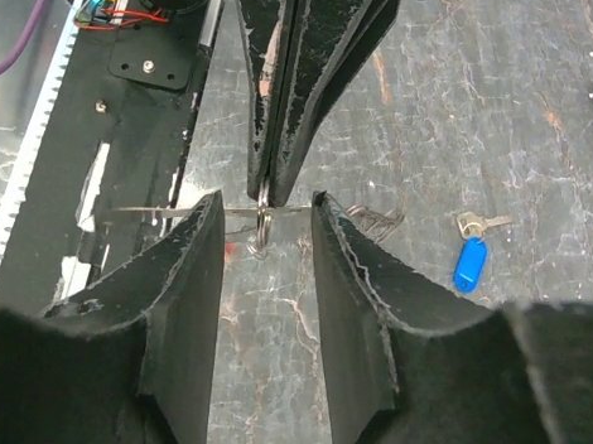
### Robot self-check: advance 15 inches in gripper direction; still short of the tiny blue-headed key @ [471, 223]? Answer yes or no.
no

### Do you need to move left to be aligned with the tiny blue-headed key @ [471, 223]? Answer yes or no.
no

